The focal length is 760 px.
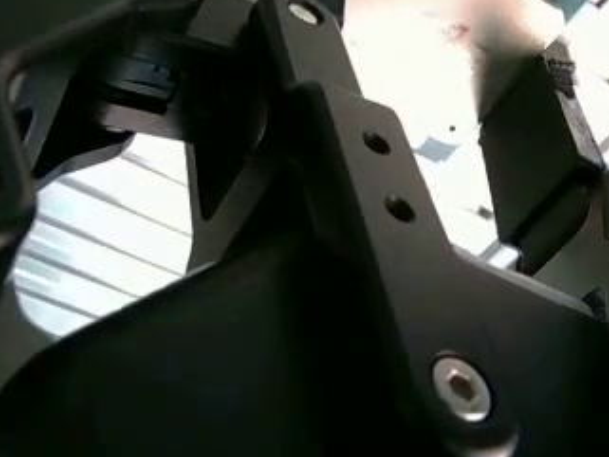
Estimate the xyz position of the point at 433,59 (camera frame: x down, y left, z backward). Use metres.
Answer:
(-0.035, -0.026, -0.151)

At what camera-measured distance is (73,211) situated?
491 millimetres

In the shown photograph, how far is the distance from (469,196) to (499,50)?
1.053ft

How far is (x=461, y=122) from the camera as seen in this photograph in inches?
6.35

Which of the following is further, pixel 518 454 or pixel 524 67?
pixel 524 67

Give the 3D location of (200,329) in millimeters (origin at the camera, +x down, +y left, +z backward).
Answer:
(9, 9, -72)

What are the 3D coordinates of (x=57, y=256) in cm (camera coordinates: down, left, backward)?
(1.8, 16.4, -52.3)

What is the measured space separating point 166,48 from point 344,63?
0.082 ft

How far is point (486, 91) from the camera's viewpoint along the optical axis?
15.5cm

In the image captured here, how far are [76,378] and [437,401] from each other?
0.098ft

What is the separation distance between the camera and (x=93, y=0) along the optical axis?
0.308ft

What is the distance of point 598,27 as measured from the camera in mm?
370

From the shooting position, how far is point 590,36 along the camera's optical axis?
1.230 feet

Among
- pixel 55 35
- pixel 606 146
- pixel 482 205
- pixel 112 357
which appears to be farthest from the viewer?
pixel 482 205

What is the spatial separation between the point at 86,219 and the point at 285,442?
45.2cm

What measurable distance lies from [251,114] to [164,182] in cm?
36.9

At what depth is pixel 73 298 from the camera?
1.818 ft

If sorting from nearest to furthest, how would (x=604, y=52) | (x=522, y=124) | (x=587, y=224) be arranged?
(x=587, y=224) < (x=522, y=124) < (x=604, y=52)

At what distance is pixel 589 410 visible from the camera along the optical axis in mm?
84

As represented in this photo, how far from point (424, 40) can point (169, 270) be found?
15.83 inches

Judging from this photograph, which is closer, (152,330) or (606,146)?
(152,330)

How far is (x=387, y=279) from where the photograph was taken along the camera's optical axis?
73 millimetres

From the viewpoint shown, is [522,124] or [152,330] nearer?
[152,330]
